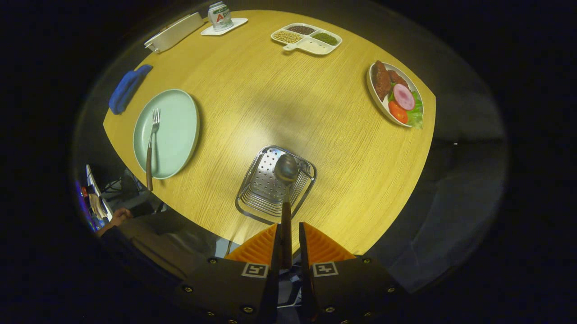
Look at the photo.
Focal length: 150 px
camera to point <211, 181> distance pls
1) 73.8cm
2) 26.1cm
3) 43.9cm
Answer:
2) 26.1cm
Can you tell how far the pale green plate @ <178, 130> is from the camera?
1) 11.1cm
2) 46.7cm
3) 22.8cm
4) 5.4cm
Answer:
3) 22.8cm
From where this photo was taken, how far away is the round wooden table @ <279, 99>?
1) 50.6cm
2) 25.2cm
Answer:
2) 25.2cm
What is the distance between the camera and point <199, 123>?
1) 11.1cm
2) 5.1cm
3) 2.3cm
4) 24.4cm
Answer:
4) 24.4cm
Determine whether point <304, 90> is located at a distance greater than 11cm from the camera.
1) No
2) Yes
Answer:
2) Yes
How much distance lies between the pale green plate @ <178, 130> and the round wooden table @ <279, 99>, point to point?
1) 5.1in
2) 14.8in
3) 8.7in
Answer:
3) 8.7in
